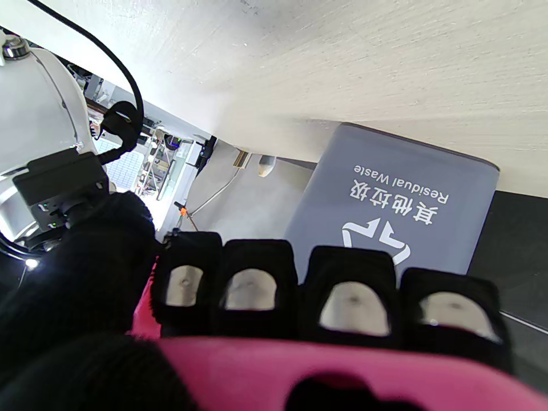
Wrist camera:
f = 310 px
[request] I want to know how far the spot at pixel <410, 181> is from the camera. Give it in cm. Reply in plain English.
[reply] It's 36.3 cm away.
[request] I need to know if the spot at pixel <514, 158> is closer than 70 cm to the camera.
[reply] Yes.
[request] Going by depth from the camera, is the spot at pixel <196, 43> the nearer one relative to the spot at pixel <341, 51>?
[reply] No.
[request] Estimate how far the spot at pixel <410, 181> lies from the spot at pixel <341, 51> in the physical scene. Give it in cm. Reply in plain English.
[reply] ~17.6 cm
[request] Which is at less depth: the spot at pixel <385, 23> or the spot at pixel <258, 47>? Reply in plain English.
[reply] The spot at pixel <385, 23>, it seems.
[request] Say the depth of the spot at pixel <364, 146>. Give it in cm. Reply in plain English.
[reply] The depth is 38.9 cm.
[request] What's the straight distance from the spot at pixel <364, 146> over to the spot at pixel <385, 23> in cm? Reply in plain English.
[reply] Straight line: 19.2 cm.
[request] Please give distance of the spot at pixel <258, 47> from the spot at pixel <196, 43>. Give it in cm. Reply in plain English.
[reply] Best guess: 9.4 cm.
